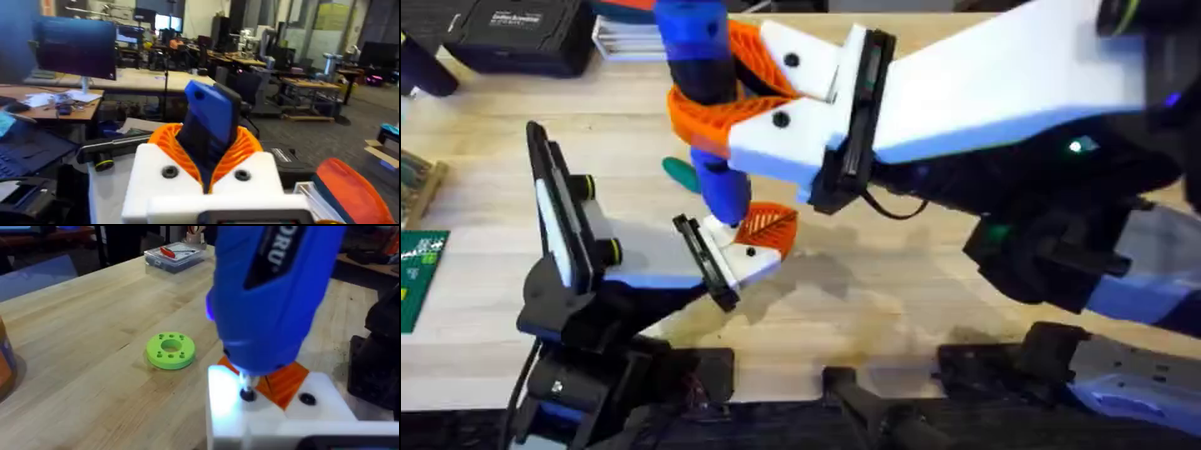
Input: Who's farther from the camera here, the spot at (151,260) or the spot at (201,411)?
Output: The spot at (151,260).
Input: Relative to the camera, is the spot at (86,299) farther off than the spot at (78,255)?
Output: Nope.
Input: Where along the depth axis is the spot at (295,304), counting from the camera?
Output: Approximately 10 centimeters.
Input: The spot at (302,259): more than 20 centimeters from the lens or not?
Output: Nope.
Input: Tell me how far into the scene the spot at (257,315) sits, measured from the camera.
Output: Approximately 10 centimeters.
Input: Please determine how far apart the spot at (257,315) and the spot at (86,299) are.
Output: Approximately 55 centimeters.
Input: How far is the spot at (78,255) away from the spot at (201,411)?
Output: Approximately 330 centimeters.
